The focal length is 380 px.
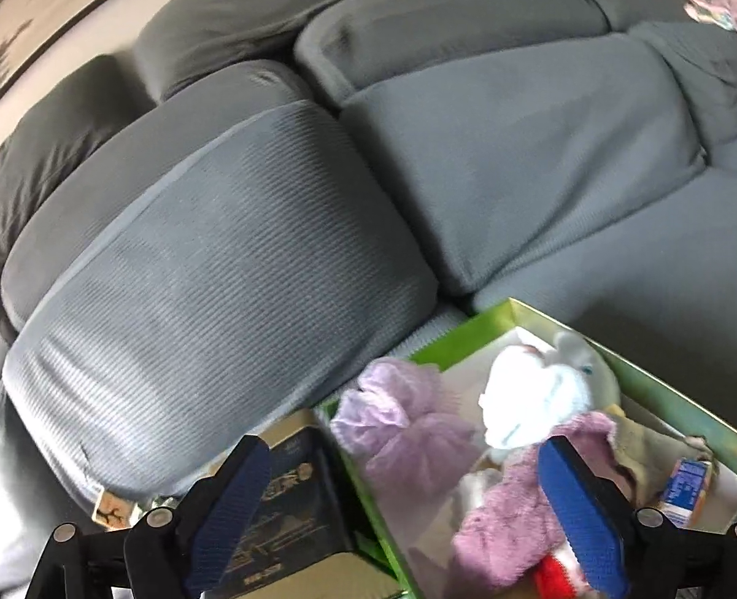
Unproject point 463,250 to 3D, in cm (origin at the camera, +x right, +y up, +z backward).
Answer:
(12.3, 6.5, -48.5)

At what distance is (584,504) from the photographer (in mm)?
69

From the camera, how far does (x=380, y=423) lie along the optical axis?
0.849 ft

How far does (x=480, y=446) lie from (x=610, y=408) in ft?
0.343

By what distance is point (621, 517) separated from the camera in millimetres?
59

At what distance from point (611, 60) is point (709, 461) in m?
0.640

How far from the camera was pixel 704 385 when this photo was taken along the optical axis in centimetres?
21.2

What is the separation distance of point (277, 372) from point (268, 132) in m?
0.274

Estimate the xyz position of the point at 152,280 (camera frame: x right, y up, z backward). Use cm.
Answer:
(-25.2, 2.7, -39.2)

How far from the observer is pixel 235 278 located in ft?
1.294

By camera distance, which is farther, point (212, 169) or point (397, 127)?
point (397, 127)

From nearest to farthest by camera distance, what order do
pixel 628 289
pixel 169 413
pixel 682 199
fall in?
pixel 628 289 < pixel 169 413 < pixel 682 199

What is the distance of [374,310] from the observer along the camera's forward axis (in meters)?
0.438

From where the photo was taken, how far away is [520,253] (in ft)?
1.598

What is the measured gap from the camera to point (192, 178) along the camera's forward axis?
397 millimetres

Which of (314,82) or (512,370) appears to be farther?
(314,82)

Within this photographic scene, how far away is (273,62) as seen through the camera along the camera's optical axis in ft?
1.709

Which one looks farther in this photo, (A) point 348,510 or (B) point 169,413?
(B) point 169,413

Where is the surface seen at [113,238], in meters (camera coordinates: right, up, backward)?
(-0.327, 0.085, -0.401)

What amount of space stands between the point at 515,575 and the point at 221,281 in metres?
0.376

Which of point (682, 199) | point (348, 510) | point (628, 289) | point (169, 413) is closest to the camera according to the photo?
point (348, 510)

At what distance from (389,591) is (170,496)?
1.249 feet

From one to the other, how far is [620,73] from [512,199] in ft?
1.114
